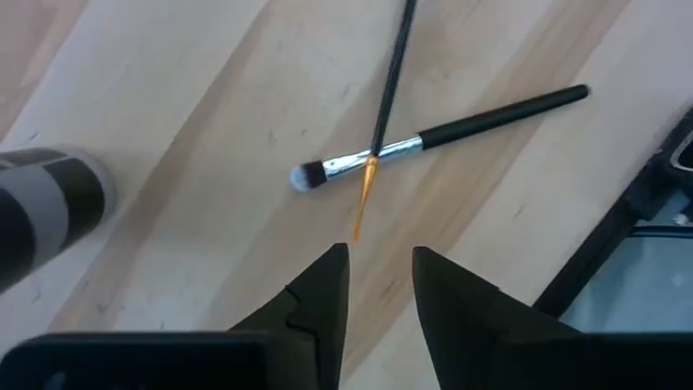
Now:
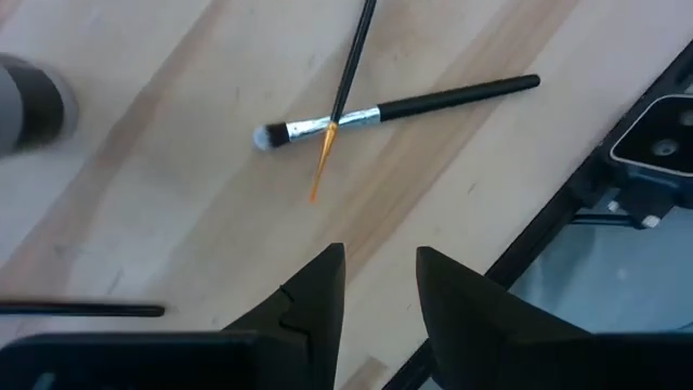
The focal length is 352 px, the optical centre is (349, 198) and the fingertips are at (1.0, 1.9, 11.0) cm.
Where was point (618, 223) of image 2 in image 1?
[687, 236]
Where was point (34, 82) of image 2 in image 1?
[73, 174]
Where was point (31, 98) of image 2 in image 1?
[72, 188]
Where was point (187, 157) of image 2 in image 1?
[221, 207]
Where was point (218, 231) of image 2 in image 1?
[256, 277]
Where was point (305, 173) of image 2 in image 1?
[344, 210]
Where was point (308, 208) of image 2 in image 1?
[349, 247]
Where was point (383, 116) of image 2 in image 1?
[425, 144]
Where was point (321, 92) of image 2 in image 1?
[358, 124]
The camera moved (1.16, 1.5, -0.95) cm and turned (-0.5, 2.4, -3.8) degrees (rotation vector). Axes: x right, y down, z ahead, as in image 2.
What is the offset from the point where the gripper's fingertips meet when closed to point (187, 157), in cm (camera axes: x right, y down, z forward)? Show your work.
Match in image 1: (221, 207)
Lens distortion: small
Without the rotation = (221, 207) rotated by (0.5, -2.4, 3.8) degrees = (204, 195)
Parallax in y = 195 - 157 = 38 px
Pixels from centre = 195 - 198 = -3 px
Depth = (focal length * move down - pixels from centre * move ahead) / parallax = (352 * 1.5 - (-3) * (-0.95)) / 38 = (528 - 2.85) / 38 = 525.15 / 38 = 13.8 cm
Right of the camera = (x - centre x) * depth / focal length = (187 - 349) * 13.8 / 352 = -6.4 cm
Down from the camera = (y - centre y) * depth / focal length = (157 - 198) * 13.8 / 352 = -1.6 cm
From the fingertips = (right, down, depth) - fingertips = (-6.4, -1.6, 13.8) - (1.0, 1.9, 11.0) = (-7.4, -3.5, 2.8) cm
Would closing now pinch that exact spot? no
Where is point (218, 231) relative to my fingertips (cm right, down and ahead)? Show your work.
Match in image 1: (256, 277)
Lens distortion: small
Without the rotation = (256, 277) rotated by (0.5, -2.4, 3.8) degrees = (235, 268)
Parallax in y = 268 - 231 = 37 px
Pixels from centre = 268 - 198 = 70 px
Depth = (focal length * move down - pixels from centre * move ahead) / parallax = (352 * 1.5 - 70 * (-0.95)) / 37 = (528 - (-66.5)) / 37 = 594.5 / 37 = 16.1 cm
Right of the camera = (x - centre x) * depth / focal length = (218 - 349) * 16.1 / 352 = -6.0 cm
Down from the camera = (y - centre y) * depth / focal length = (231 - 198) * 16.1 / 352 = 1.5 cm
From the fingertips = (right, down, depth) - fingertips = (-6.0, 1.5, 16.1) - (1.0, 1.9, 11.0) = (-7.0, -0.4, 5.1) cm
Would closing now pinch that exact spot? no
